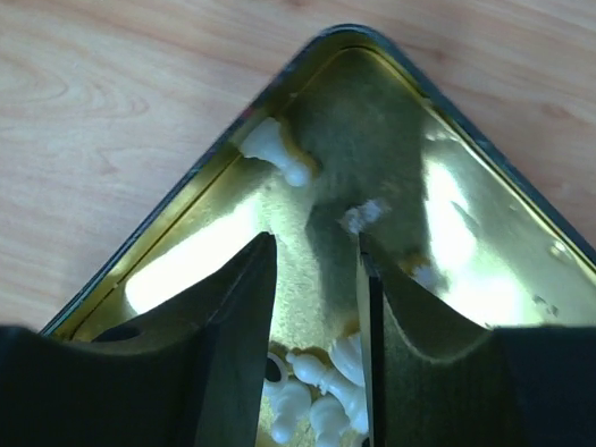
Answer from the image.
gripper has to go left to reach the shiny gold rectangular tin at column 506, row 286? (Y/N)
N

